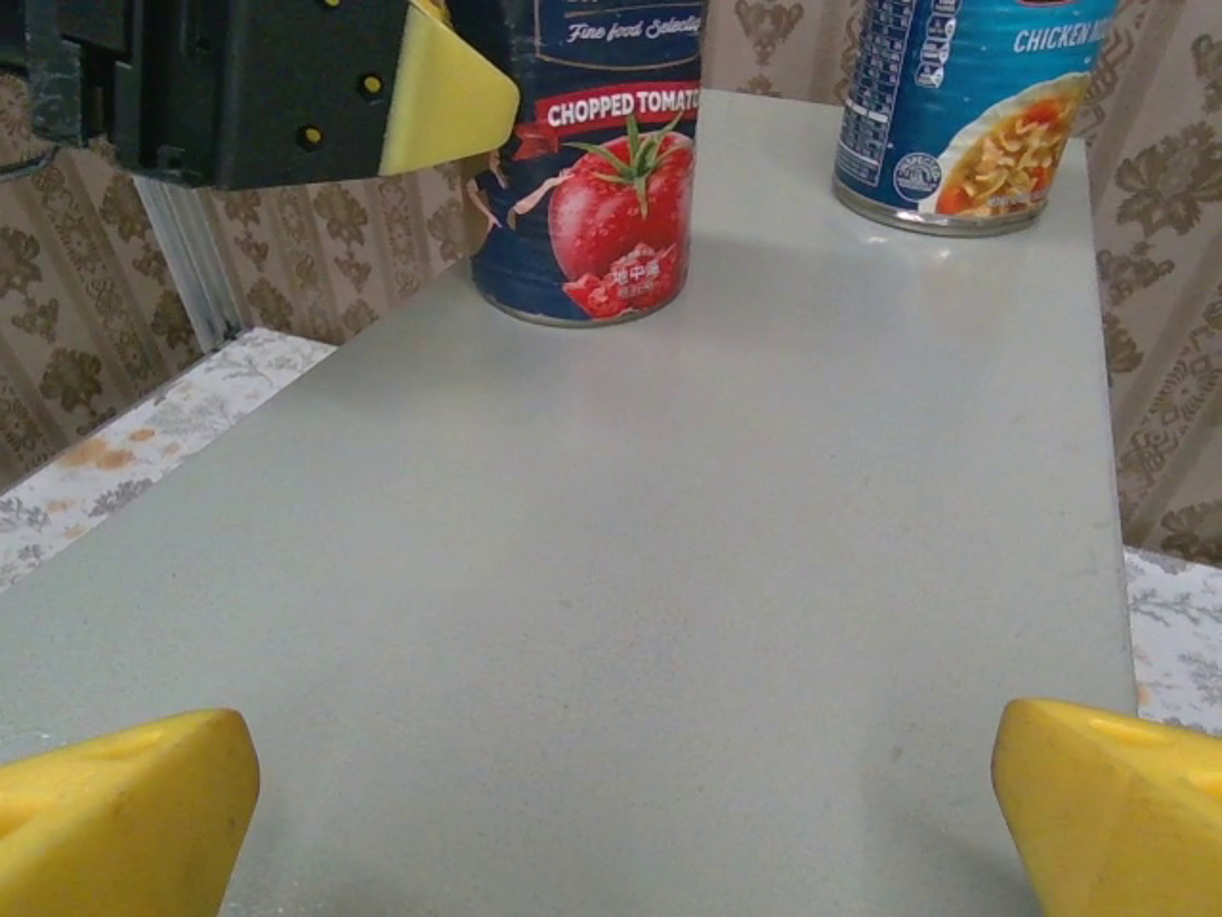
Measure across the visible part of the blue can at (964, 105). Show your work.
Actual span ≈ 7.8 cm
Opposite edges: (851, 83), (1071, 126)
Span in the image = sqrt((1071 - 851)^2 + (126 - 83)^2) = 224 px
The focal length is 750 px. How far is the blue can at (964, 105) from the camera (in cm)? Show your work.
Depth = focal length * actual span / span in the image = 750 * 7.8 / 224 = 26.1 cm
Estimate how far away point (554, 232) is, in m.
0.210
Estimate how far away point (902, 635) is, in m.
0.143
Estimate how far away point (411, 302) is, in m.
0.242
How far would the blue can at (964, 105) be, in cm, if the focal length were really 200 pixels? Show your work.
Depth = focal length * actual span / span in the image = 200 * 7.8 / 224 = 7.0 cm
